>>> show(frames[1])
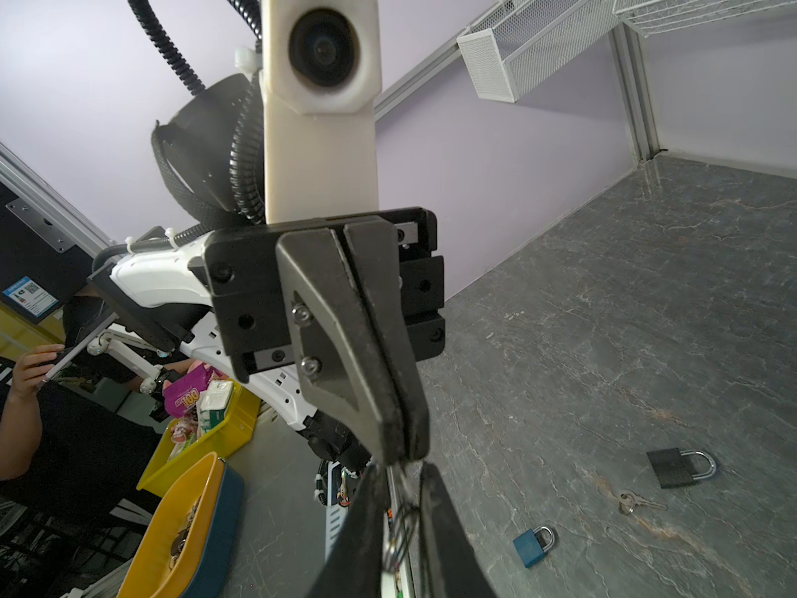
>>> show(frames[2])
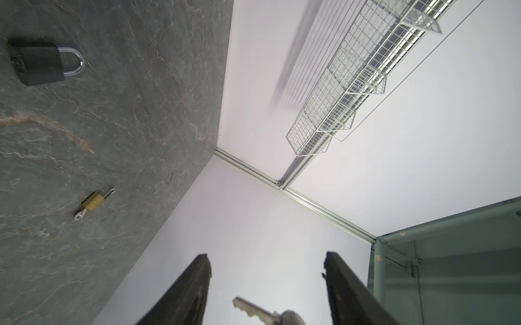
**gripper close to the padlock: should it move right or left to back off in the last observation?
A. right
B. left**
A.

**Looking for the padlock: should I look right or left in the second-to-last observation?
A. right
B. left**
A.

